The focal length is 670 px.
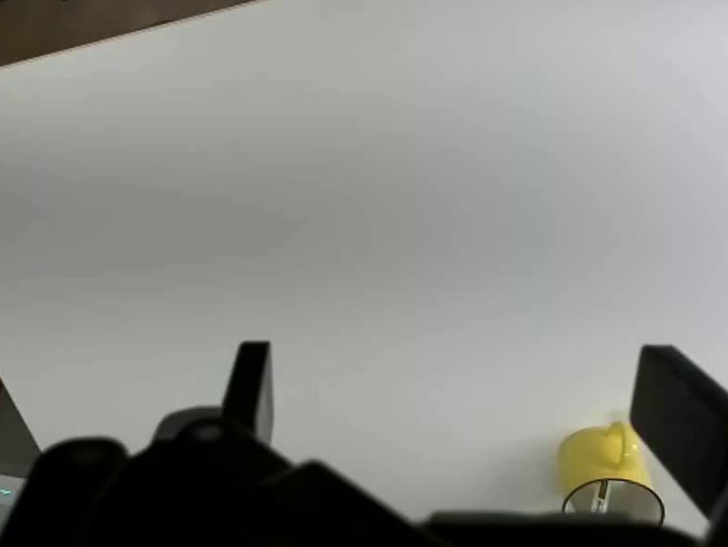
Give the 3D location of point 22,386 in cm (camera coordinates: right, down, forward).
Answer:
(-43.1, 14.3, 82.7)

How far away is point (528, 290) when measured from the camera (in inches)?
26.79

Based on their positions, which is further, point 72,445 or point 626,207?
point 626,207

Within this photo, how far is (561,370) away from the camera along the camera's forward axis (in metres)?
0.721

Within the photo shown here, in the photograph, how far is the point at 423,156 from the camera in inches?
24.57

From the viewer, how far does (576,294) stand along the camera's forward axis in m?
0.677

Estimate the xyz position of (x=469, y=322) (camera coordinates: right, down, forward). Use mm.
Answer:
(109, 51, 706)

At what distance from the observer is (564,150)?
60.7cm

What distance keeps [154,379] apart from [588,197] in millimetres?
525

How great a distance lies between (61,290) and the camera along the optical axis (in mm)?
749

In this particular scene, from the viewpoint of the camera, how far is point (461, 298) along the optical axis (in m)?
0.693

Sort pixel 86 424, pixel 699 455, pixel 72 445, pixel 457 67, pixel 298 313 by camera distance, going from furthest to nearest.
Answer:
pixel 86 424 > pixel 298 313 > pixel 457 67 > pixel 699 455 > pixel 72 445

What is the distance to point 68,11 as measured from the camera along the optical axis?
1517mm

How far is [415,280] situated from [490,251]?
3.18 inches

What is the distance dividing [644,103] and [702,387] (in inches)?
19.78

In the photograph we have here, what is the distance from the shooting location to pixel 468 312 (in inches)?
27.58

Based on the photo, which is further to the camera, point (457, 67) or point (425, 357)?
point (425, 357)

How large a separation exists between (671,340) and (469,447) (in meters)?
0.250

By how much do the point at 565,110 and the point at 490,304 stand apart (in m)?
0.204

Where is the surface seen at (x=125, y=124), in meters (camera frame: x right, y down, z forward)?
(-0.230, -0.143, 0.641)

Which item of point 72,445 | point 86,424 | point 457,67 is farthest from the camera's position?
point 86,424

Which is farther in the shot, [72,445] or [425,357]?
[425,357]

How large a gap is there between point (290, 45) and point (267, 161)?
110 millimetres
